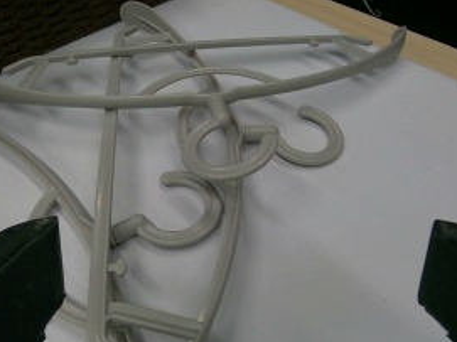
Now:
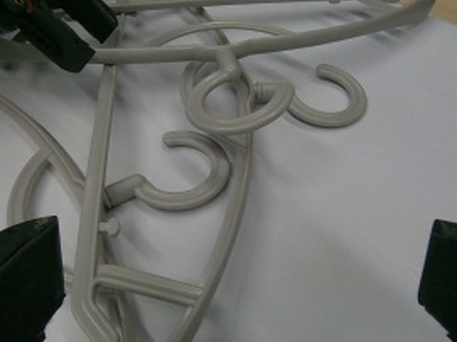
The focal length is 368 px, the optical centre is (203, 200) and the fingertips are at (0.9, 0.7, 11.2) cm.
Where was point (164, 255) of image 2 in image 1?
[166, 290]
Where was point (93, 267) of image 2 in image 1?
[105, 304]
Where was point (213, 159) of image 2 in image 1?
[206, 198]
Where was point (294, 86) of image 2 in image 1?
[278, 128]
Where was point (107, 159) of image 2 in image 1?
[111, 199]
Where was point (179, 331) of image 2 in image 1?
out of view
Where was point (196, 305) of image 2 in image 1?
[197, 338]
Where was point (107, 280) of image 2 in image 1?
[117, 317]
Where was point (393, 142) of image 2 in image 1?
[368, 179]
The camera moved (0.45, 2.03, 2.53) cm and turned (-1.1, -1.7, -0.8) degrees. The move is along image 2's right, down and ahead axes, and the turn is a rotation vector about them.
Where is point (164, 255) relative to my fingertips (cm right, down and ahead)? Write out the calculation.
In image 1: (166, 290)
Lens distortion: small
Without the rotation = (166, 290) rotated by (1.1, 1.7, 0.8) degrees = (176, 282)
Disparity in y = 282 - 255 = 27 px
Pixels from centre = 282 - 200 = 82 px
Depth = (focal length · move down - pixels from centre · move ahead) / disparity = (368 · 2.03 - 82 · 2.53) / 27 = (747.04 - 207.46) / 27 = 539.58 / 27 = 20.0 cm
Right of the camera = (x - centre x) · depth / focal length = (164 - 203) · 20.0 / 368 = -2.1 cm
Down from the camera = (y - centre y) · depth / focal length = (255 - 200) · 20.0 / 368 = 3.0 cm
Offset = (right, down, depth) - fingertips = (-2.1, 3.0, 20.0) - (0.9, 0.7, 11.2) = (-3.0, 2.3, 8.8) cm
Between the fingers? no
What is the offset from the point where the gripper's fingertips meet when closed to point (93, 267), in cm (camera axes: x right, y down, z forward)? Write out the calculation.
In image 1: (105, 304)
Lens distortion: small
Without the rotation = (105, 304) rotated by (1.1, 1.7, 0.8) degrees = (116, 294)
Disparity in y = 294 - 267 = 27 px
Pixels from centre = 294 - 200 = 94 px
Depth = (focal length · move down - pixels from centre · move ahead) / disparity = (368 · 2.03 - 94 · 2.53) / 27 = (747.04 - 237.82) / 27 = 509.22 / 27 = 18.9 cm
Right of the camera = (x - centre x) · depth / focal length = (93 - 203) · 18.9 / 368 = -5.6 cm
Down from the camera = (y - centre y) · depth / focal length = (267 - 200) · 18.9 / 368 = 3.4 cm
Offset = (right, down, depth) - fingertips = (-5.6, 3.4, 18.9) - (0.9, 0.7, 11.2) = (-6.5, 2.7, 7.7) cm
Between the fingers? no
